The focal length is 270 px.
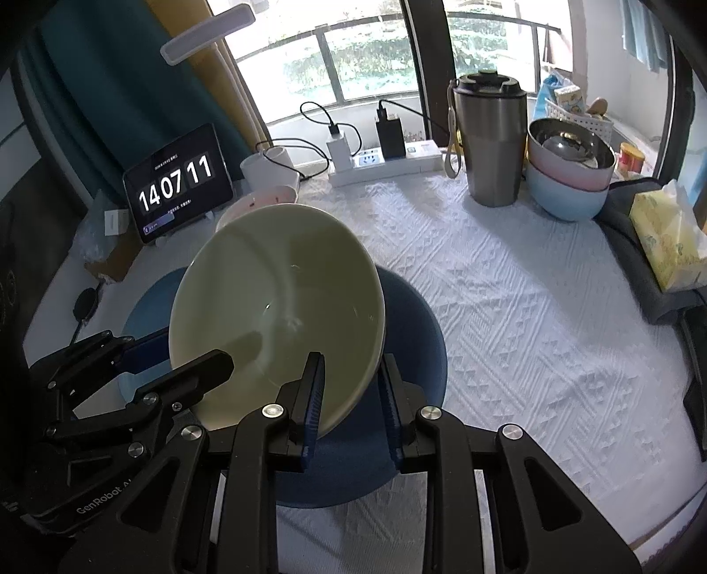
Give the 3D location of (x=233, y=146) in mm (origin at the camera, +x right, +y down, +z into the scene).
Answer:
(-223, -273, 435)

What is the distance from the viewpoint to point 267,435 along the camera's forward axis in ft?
0.220

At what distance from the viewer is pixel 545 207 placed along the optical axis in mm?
256

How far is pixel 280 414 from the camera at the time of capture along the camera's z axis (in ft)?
0.246

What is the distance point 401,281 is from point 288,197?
246 millimetres

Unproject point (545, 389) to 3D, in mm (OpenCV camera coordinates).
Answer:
(156, 81, 164)

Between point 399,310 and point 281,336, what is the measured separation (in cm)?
7.6

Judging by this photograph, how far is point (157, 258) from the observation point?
43.0cm

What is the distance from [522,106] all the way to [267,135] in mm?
461

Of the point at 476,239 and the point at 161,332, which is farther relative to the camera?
the point at 476,239

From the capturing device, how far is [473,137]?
0.824 feet

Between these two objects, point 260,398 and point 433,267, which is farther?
point 433,267

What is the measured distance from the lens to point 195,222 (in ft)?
1.532

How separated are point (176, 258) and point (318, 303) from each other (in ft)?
1.257

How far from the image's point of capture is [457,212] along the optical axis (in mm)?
314

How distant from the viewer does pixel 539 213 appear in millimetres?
277

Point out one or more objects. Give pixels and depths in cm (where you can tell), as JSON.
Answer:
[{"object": "steel tumbler", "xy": [491, 141], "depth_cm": 23.7}, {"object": "tissue pack", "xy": [667, 239]}]
